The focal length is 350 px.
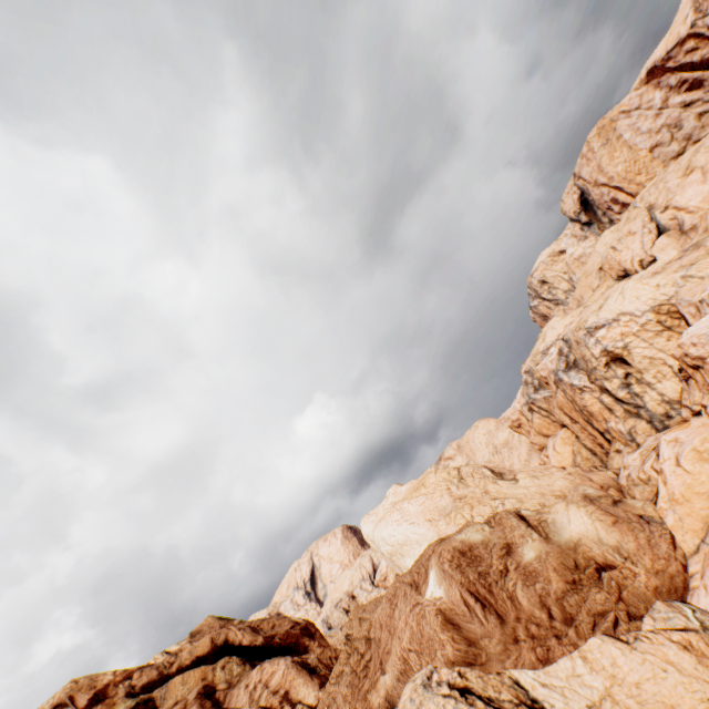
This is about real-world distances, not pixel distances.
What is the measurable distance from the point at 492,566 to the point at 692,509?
13.3 metres

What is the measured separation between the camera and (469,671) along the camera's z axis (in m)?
18.1

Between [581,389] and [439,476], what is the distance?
19532 millimetres

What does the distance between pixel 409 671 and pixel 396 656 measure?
95 centimetres

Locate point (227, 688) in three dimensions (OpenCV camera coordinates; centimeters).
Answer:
(-949, 2500, 2653)

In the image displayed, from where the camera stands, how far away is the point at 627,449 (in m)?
36.3

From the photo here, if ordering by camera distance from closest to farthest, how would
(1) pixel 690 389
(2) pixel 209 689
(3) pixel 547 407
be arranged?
(1) pixel 690 389, (2) pixel 209 689, (3) pixel 547 407

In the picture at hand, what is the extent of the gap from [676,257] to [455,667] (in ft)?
145

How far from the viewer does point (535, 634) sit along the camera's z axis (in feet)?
61.6

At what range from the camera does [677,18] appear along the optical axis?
185ft

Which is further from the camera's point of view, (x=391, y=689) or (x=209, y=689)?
(x=209, y=689)

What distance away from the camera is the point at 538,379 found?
5391 cm

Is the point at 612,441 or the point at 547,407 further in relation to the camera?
the point at 547,407

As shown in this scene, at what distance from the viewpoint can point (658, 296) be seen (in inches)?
1288

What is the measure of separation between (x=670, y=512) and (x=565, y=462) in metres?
30.1

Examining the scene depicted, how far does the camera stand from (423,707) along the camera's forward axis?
54.7 ft

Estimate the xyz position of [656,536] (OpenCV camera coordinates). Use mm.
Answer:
(19213, 11599, 22562)

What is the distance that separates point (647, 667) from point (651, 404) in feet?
80.7

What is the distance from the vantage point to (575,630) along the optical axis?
18.8 meters

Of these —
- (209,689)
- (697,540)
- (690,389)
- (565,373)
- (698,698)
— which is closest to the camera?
(698,698)

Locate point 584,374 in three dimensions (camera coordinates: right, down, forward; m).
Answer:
(26.30, 2.35, 40.56)

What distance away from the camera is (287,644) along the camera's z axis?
32.6 metres

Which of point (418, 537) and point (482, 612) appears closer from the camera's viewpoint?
point (482, 612)
